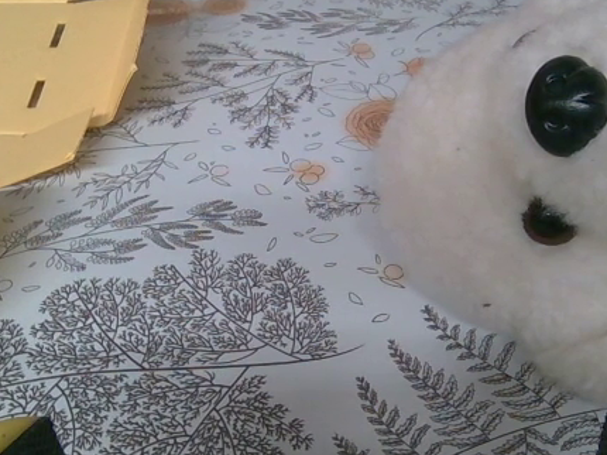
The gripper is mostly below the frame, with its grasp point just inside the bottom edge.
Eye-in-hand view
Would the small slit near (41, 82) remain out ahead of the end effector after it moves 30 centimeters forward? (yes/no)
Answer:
No
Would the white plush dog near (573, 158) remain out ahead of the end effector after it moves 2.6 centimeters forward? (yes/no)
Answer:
Yes
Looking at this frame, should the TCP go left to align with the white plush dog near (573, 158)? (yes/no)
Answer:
No
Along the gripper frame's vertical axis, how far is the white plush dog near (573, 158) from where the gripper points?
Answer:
3.3 centimeters up
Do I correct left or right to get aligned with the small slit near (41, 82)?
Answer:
Left
